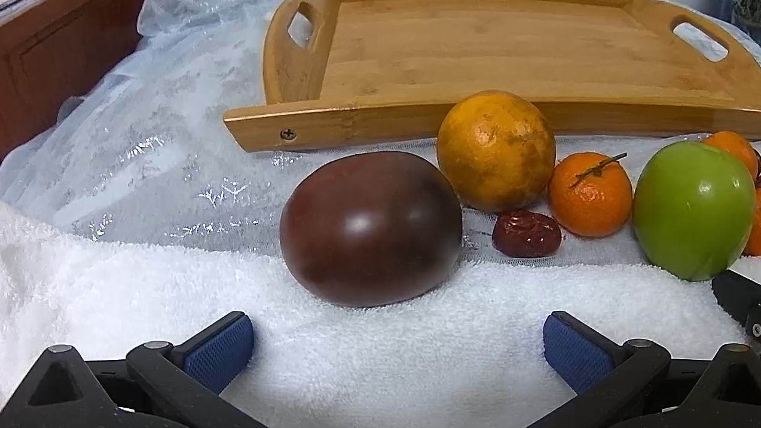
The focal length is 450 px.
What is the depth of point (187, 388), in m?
0.07
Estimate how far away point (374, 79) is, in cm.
27.1
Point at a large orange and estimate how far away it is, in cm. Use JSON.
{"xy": [494, 141], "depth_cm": 17.6}
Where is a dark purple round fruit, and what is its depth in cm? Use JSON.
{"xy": [371, 228], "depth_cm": 14.0}
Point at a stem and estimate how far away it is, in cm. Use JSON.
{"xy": [597, 168], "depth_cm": 17.8}
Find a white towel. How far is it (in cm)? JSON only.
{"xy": [448, 363], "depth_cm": 13.7}
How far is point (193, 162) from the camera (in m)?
0.23
